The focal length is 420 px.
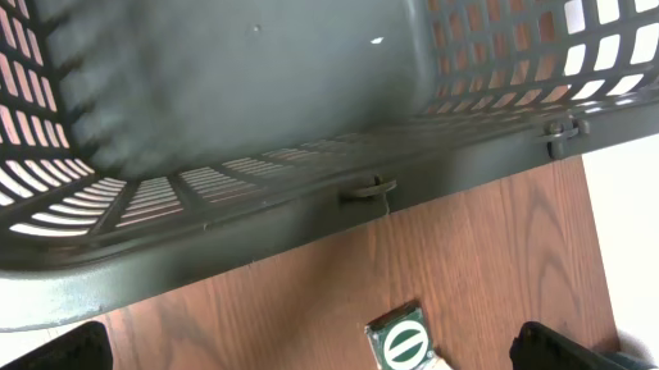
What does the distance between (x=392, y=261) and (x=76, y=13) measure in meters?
0.397

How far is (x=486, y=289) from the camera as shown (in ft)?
1.803

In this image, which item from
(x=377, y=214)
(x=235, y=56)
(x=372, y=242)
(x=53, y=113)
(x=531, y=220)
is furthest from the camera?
(x=531, y=220)

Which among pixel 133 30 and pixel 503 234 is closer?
pixel 133 30

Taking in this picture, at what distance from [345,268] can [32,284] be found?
374 mm

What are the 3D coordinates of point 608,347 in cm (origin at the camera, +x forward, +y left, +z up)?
(64.6, -42.7, -25.0)

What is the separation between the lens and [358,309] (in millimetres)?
474

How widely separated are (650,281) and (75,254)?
71.2 centimetres

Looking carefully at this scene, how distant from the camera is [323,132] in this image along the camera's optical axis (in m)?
0.413

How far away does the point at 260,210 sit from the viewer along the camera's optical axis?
0.142 m

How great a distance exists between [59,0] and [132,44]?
0.201ft

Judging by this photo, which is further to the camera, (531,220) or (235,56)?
(531,220)

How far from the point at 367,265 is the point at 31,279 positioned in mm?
392

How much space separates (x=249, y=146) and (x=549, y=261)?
0.462m

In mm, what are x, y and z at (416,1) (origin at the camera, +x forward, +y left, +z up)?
(449, -90, 193)

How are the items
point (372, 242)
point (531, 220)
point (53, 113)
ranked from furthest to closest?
point (531, 220)
point (372, 242)
point (53, 113)

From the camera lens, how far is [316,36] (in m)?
0.410

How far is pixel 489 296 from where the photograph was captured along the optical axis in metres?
0.551

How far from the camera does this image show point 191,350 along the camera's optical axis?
400 mm

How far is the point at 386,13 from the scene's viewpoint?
1.448 feet

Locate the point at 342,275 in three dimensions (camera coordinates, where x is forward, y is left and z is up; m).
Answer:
(0.466, -0.015, -0.102)

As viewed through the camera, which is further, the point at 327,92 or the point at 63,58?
the point at 327,92

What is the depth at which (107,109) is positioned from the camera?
13.34 inches
